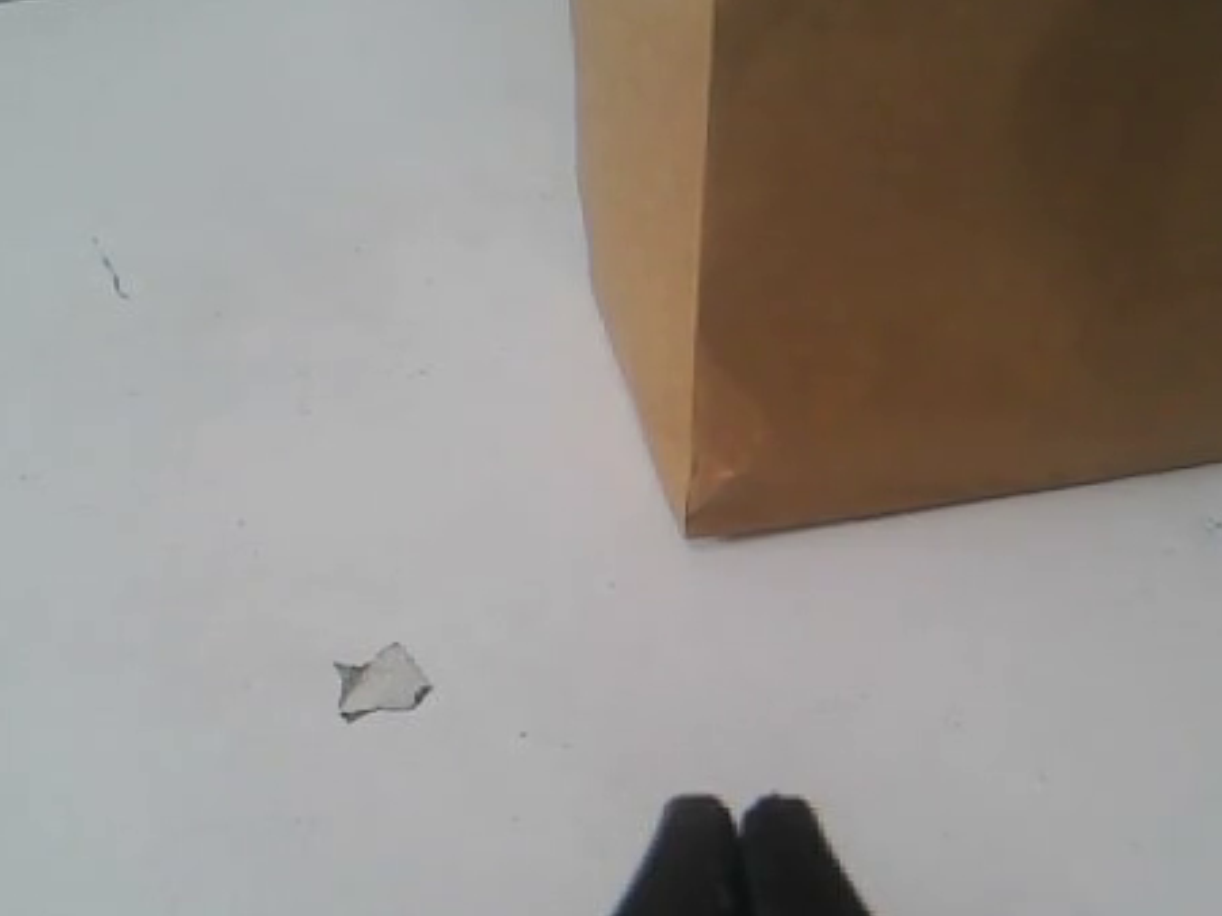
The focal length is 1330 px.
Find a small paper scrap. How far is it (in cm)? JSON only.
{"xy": [386, 684], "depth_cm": 30.6}
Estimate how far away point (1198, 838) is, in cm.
27.8
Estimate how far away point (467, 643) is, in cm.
31.6
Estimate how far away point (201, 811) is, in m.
0.278
